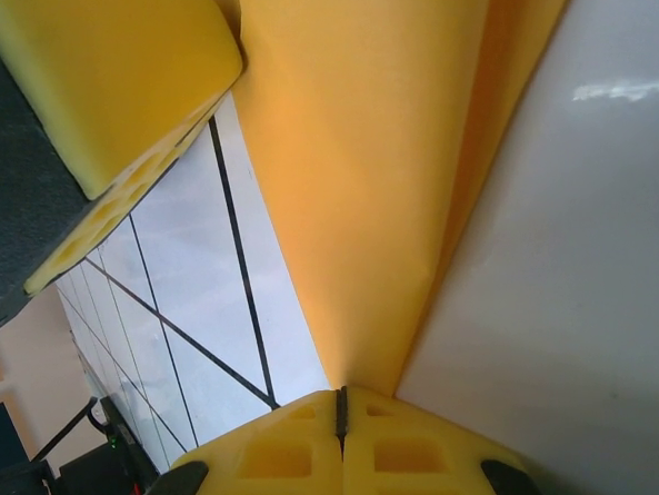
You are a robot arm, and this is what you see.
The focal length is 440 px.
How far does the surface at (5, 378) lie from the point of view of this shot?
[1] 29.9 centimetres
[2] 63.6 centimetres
2
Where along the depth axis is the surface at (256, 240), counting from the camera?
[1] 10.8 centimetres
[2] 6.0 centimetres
1
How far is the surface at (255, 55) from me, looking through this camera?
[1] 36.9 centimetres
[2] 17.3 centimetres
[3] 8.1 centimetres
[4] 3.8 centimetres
3
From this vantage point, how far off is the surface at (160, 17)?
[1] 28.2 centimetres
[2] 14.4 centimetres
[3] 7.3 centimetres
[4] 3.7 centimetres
3
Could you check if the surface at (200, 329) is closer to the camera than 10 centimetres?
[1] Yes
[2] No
2
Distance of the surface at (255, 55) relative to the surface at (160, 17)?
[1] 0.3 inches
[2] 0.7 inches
2
